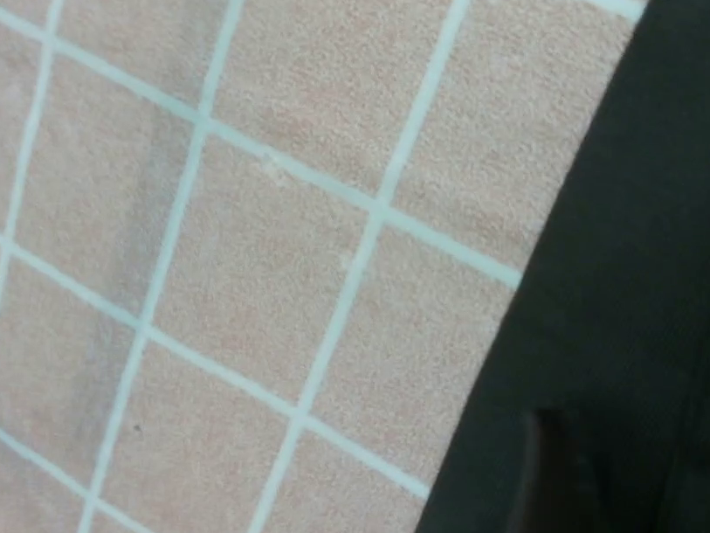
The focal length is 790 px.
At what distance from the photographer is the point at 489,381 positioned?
0.450 ft

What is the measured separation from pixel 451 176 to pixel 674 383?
0.161 ft

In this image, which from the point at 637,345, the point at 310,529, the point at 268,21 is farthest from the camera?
the point at 310,529

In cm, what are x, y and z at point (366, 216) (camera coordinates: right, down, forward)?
(0.2, -0.9, 14.1)

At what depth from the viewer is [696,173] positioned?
0.111 metres

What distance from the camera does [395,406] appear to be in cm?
14.8

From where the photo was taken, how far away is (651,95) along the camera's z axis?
0.113 meters

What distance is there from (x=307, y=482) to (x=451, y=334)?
0.047m

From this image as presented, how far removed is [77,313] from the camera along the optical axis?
0.585 feet

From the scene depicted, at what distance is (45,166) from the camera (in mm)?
172

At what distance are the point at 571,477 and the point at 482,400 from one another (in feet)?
0.150

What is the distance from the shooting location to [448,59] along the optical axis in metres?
0.128

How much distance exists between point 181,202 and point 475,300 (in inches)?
2.46

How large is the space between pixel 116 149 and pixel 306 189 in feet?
0.142

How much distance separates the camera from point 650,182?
114 mm

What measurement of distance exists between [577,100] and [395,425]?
6.8cm

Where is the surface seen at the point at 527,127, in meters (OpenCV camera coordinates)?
(0.028, -0.022, 0.125)

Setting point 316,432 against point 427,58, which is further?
point 316,432

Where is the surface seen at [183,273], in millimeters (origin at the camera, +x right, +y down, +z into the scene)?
(-34, 1, 163)

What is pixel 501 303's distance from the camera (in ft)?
0.437

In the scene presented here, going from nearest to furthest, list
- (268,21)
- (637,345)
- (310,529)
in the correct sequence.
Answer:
(637,345)
(268,21)
(310,529)

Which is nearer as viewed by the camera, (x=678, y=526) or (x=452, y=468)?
(x=678, y=526)

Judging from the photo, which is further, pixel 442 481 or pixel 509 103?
pixel 442 481
